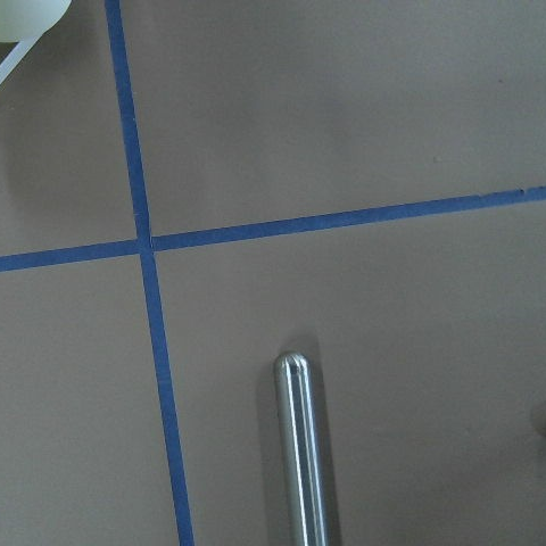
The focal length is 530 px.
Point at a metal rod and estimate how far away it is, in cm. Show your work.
Location: (295, 403)
Edges: (284, 451), (319, 447)
Size in the image = √((319 − 284)² + (451 − 447)²) = 35 px
Real size ≈ 2.4 cm
Distance = focal length × real size / size in the image = 530 × 2.4 / 35 = 36.3 cm
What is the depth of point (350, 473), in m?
0.367
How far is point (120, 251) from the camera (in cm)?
35.2
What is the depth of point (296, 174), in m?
0.358
